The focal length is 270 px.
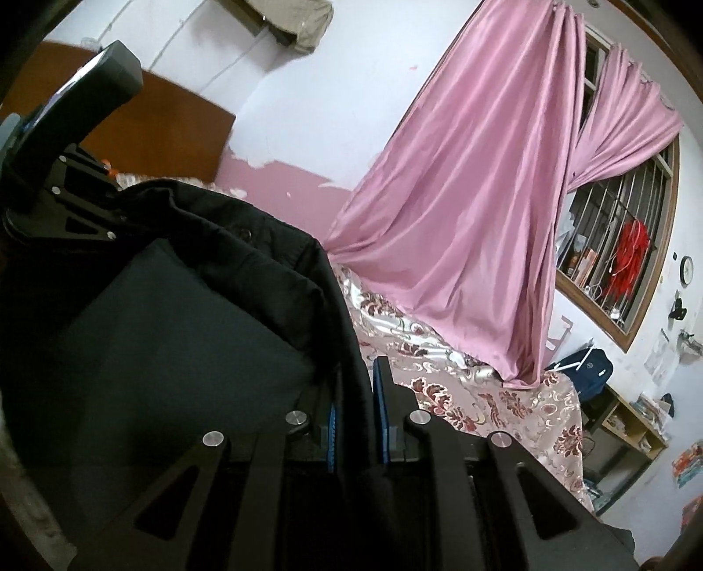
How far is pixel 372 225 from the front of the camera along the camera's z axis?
1.119 meters

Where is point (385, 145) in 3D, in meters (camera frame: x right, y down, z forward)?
(0.134, -0.645, 1.017)

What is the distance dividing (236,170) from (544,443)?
189.3cm

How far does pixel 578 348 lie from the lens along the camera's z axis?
1.037m

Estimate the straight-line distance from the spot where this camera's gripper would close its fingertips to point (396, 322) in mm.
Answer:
785

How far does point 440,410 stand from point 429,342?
499 mm

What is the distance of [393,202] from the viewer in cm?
106.2

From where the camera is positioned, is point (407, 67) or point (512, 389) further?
point (407, 67)

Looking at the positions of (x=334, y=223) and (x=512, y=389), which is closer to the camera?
(x=512, y=389)

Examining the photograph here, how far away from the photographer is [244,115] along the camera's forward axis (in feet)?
4.106

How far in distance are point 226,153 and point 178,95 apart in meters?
0.562

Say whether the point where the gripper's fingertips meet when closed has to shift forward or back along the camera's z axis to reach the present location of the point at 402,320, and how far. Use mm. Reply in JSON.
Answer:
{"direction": "forward", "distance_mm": 782}

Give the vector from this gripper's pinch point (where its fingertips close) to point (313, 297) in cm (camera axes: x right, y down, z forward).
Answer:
(-2.2, -3.7, 0.7)

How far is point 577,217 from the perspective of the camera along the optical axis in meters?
0.980

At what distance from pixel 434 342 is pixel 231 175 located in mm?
1382

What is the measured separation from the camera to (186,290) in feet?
0.438

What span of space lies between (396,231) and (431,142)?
16.43 inches

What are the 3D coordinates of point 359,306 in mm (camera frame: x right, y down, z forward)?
(16, 30, 890)

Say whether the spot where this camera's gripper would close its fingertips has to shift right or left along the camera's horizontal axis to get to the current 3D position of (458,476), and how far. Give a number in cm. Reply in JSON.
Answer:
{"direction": "right", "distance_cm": 2.3}

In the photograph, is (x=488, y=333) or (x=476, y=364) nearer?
(x=476, y=364)

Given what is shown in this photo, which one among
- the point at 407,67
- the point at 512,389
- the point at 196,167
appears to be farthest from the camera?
the point at 196,167

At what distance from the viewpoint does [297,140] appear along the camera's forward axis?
1221 mm

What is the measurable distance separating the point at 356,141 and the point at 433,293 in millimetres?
796

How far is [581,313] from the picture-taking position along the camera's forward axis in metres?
1.015

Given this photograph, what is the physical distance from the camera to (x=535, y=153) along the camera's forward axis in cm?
85.6

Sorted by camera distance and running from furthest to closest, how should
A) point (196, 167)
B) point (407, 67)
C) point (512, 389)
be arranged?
point (196, 167) > point (407, 67) > point (512, 389)

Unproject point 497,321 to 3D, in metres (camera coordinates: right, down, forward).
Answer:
(0.586, 0.099, 1.005)
